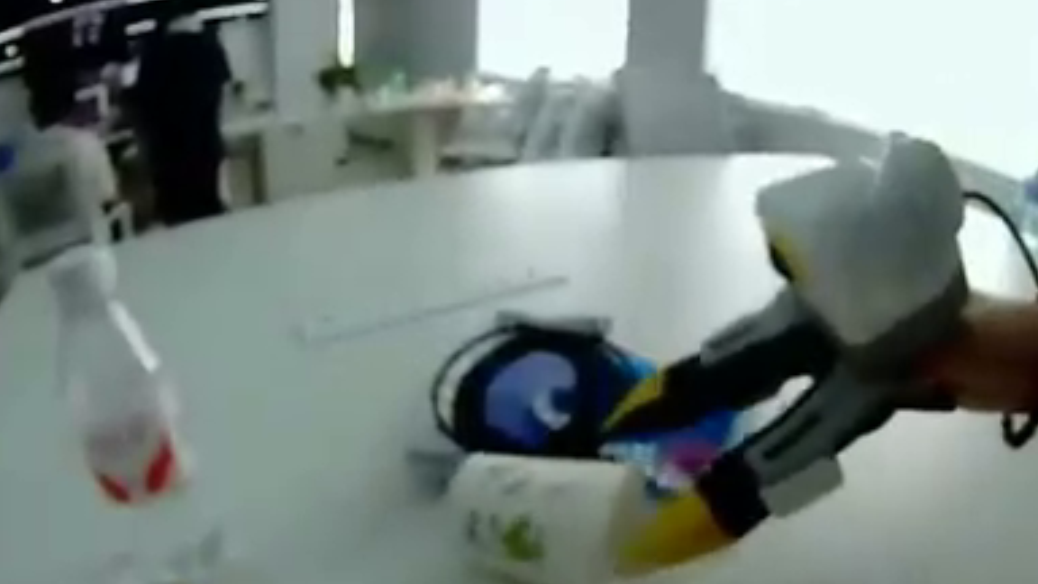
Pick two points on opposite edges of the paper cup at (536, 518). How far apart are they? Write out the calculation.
Real span ≈ 5.7 cm
Edge pixels: (519, 580), (553, 460)
Apparent span = √((553 − 519)² + (580 − 460)²) = 125 px
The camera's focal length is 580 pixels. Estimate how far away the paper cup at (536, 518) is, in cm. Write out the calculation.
Depth = focal length × real span ÷ apparent span = 580 × 5.7 ÷ 125 = 26.4 cm
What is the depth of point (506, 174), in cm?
113.7
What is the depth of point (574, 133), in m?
2.37
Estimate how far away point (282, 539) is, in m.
0.28
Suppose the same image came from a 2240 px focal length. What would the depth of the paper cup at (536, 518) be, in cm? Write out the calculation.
Depth = focal length × real span ÷ apparent span = 2240 × 5.7 ÷ 125 = 102.1 cm
